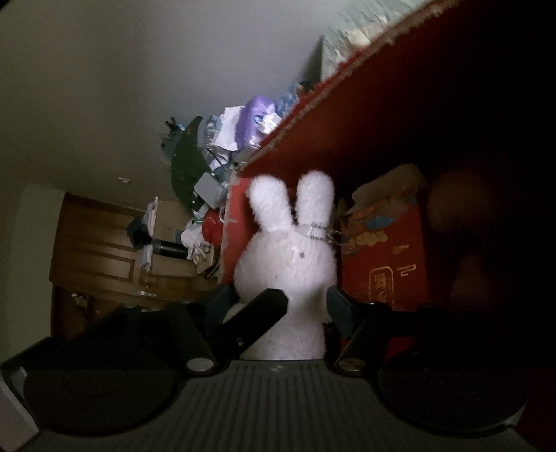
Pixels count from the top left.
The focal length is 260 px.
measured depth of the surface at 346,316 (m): 0.10
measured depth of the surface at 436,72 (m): 0.10
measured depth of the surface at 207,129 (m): 0.65
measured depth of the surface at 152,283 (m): 2.11
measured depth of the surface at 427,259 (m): 0.14
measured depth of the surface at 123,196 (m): 1.71
